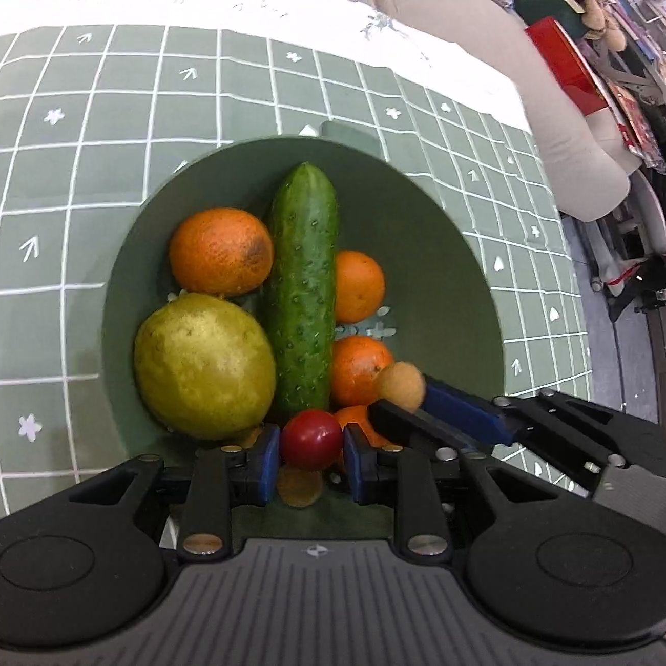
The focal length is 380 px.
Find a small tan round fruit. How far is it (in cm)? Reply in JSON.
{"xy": [401, 384], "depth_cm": 17.0}
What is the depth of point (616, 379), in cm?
128.9
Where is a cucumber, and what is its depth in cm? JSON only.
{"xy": [305, 287], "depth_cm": 17.7}
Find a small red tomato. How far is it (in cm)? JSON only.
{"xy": [311, 439], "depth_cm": 14.2}
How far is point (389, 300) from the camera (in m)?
0.25
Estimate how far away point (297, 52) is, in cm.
27.9
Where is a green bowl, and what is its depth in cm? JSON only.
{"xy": [443, 246], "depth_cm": 20.4}
